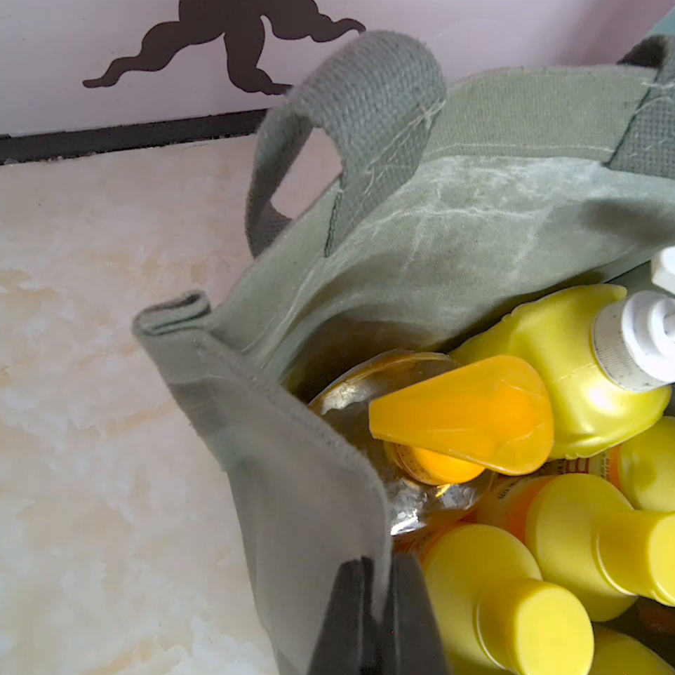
Prompt: Guess how far the yellow pump bottle at pixel (x=566, y=365) is from the lens. Give it in centimeters. Roughly is fine.
Response: roughly 20 centimetres

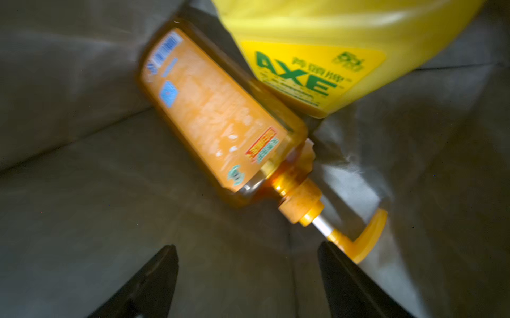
Prompt: Guess how far the yellow AXE pump bottle at pixel (x=303, y=54) is from the lens. Give it in centimeters. Roughly is fine.
Response: roughly 8 centimetres

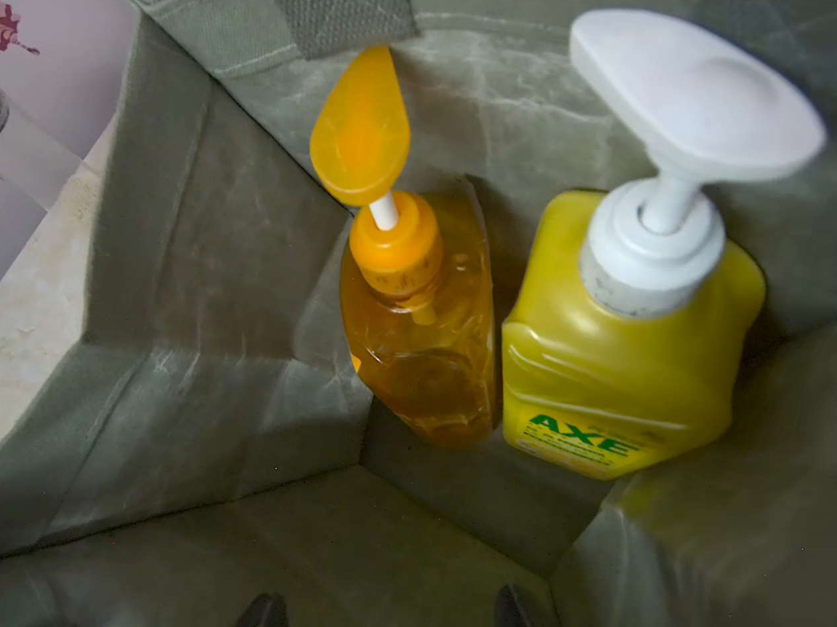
Prompt: Guess how far the yellow AXE pump bottle at pixel (x=620, y=365) is from the lens. Give it in centimeters. Roughly is fine.
Response: roughly 14 centimetres

